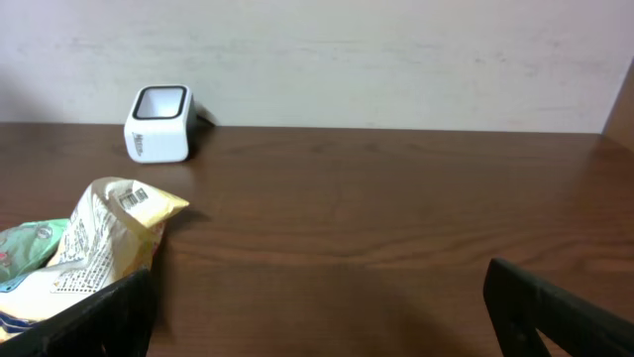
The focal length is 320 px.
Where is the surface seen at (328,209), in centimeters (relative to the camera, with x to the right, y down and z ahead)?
(1.7, 3.9, 38.7)

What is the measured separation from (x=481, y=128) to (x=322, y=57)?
0.32 m

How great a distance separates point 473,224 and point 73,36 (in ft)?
2.21

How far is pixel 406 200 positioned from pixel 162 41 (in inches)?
18.29

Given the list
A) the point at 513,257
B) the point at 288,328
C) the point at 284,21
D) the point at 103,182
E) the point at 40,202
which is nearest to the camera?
the point at 288,328

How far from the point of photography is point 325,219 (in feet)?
1.22

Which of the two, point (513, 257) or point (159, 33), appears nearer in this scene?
point (513, 257)

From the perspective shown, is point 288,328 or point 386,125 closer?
point 288,328

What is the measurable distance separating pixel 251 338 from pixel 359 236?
0.15 m

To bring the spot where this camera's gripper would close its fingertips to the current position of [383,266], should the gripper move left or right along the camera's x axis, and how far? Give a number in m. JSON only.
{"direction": "right", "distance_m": 0.068}

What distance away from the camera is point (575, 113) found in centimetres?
56.3

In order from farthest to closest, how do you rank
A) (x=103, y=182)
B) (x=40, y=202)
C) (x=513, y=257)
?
(x=40, y=202) → (x=513, y=257) → (x=103, y=182)

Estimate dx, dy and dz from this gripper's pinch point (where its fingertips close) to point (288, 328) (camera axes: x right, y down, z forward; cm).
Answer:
(-2.0, 8.6, 16.1)

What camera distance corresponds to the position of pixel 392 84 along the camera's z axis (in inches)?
21.69

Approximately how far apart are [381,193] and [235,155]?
23.6cm

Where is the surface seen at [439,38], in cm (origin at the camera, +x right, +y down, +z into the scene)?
(20.0, -22.2, 51.1)

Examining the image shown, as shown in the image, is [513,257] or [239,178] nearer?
[513,257]

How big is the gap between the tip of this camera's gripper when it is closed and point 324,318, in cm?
18.8

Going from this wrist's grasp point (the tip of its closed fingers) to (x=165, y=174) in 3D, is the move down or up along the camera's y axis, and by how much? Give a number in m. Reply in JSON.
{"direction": "up", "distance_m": 0.039}

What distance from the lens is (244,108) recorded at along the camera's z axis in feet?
1.92

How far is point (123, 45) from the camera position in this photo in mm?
537

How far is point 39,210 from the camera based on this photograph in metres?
0.38

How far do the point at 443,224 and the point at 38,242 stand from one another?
41.4 cm

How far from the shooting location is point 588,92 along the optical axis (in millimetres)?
544

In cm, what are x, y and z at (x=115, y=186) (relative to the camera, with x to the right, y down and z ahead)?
(-18.9, 0.9, 30.4)

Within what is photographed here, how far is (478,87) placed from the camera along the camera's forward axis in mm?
547

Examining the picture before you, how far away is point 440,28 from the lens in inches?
19.82
